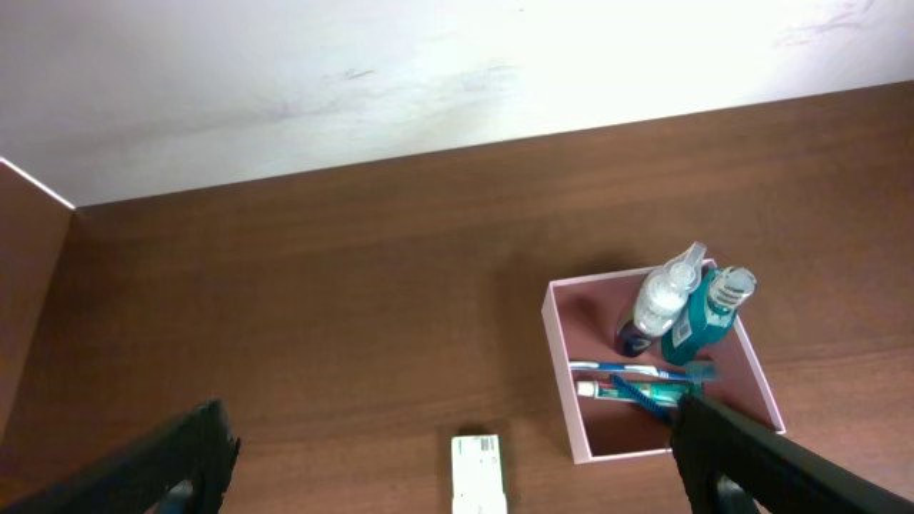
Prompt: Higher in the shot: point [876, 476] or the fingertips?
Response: the fingertips

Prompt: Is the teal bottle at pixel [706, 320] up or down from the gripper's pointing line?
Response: down

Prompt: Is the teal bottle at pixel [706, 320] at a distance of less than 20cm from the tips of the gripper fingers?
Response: no

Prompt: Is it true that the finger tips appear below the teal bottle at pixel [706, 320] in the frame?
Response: yes

